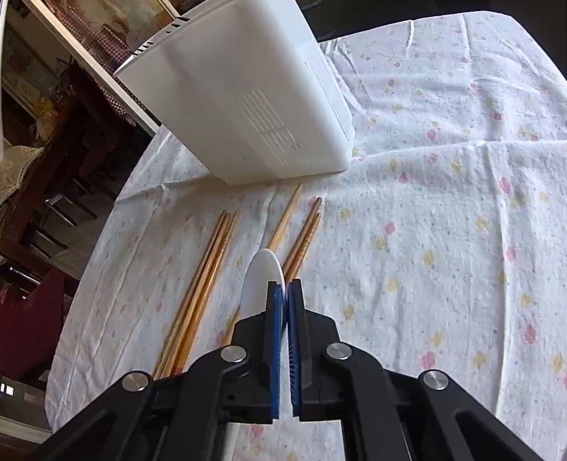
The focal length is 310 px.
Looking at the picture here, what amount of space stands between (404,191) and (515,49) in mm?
218

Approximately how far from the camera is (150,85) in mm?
195

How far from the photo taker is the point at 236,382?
73mm

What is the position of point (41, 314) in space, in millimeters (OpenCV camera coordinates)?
(-1074, 389, 1045)

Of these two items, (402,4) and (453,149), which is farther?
(402,4)

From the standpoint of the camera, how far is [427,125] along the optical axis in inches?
8.70

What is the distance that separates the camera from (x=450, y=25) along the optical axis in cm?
28.0

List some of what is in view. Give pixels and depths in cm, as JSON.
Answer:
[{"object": "tablecloth", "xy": [483, 212], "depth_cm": 16.7}]

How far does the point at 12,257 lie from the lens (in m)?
1.146

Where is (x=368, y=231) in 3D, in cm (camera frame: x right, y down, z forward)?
(5.7, 0.1, 20.5)

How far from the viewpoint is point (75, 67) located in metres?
1.194

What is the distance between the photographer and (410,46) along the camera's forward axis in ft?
0.956

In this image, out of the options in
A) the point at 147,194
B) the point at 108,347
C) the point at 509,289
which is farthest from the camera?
the point at 147,194

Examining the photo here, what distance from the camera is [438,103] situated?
22.9 centimetres

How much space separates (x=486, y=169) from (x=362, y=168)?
0.313 ft

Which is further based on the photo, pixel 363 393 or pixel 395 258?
pixel 395 258

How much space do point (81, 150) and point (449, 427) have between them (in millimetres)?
2676

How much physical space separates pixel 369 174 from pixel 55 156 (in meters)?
2.010
